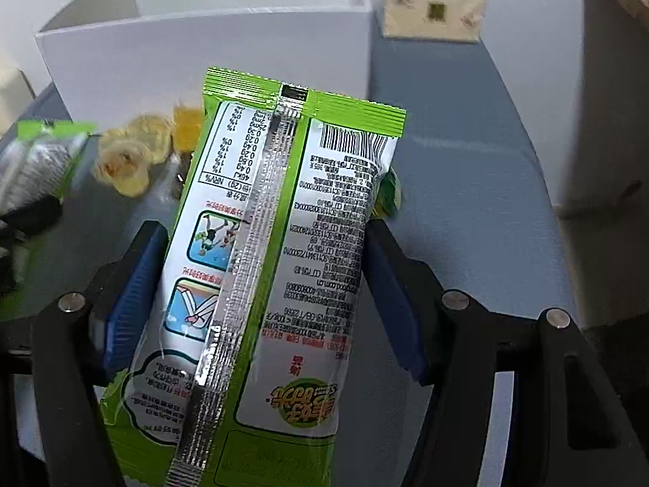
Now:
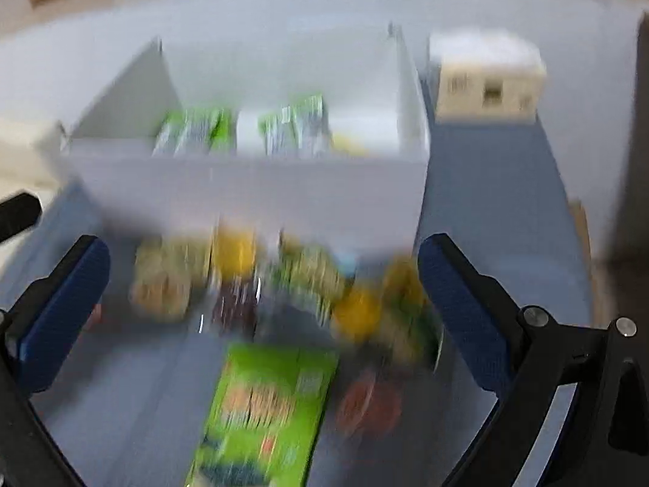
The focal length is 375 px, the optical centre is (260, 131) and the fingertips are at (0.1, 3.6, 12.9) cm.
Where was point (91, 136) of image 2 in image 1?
[62, 27]
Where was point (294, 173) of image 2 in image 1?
[246, 28]
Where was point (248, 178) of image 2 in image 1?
[204, 39]
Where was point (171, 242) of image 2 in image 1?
[132, 120]
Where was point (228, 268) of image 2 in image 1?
[187, 148]
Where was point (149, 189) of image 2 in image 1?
[113, 70]
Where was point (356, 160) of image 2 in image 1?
[304, 11]
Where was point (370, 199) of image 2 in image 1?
[318, 57]
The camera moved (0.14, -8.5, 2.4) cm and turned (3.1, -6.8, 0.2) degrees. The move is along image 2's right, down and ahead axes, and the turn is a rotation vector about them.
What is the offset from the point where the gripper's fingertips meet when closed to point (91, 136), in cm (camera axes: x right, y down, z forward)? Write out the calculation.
In image 1: (62, 27)
Lens distortion: too large to triangulate
Depth by eye ≈ 32.1 cm
Right of the camera ≈ -15.6 cm
Down from the camera ≈ 0.5 cm
Offset = (right, down, depth) − fingertips = (-15.6, 0.5, 32.1) − (0.1, 3.6, 12.9) = (-15.7, -3.1, 19.2) cm
Would the fingertips close on that exact spot? no
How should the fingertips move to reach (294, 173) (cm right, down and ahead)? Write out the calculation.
In image 1: (246, 28)
Lens distortion: small
With the camera's turn undone = (246, 28) rotated by (-3.1, 6.8, -0.2) degrees = (290, 49)
Disparity in y = 49 − 173 = -124 px
Pixels from centre = 49 − 131 = -82 px
Depth = (focal length × move down − pixels from centre × move ahead) ÷ disparity = (375 × (-8.5) − (-82) × 2.4) ÷ (-124) = (-3187.5 − (-196.8)) ÷ (-124) = -2990.7 ÷ (-124) = 24.1 cm
Right of the camera = (x − centre x) × depth ÷ focal length = (294 − 260) × 24.1 ÷ 375 = 2.2 cm
Down from the camera = (y − centre y) × depth ÷ focal length = (173 − 131) × 24.1 ÷ 375 = 2.7 cm
Offset = (right, down, depth) − fingertips = (2.2, 2.7, 24.1) − (0.1, 3.6, 12.9) = (2.1, -0.9, 11.2) cm
Would the fingertips close on that exact spot? no
